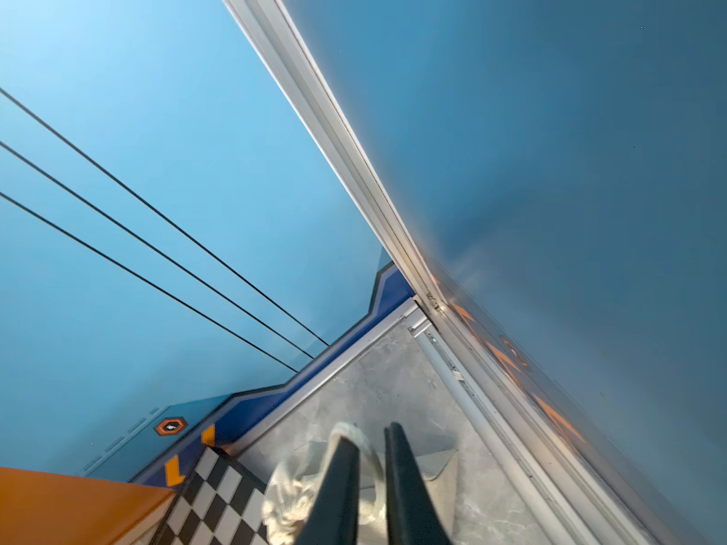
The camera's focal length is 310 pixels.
Check: the spot at (x=541, y=509) nearer than 26 cm to camera? (yes/no)
=> no
What's the depth of the spot at (x=269, y=435) in this frame?
=> 54.2 cm
Range to the spot at (x=246, y=473)?
=> 48.4 cm
Which one is closer to the lens, the spot at (x=261, y=235) or the spot at (x=211, y=26), in this image?
=> the spot at (x=211, y=26)
Is the spot at (x=169, y=410) less than 90 cm out from the lens? (yes/no)
=> yes
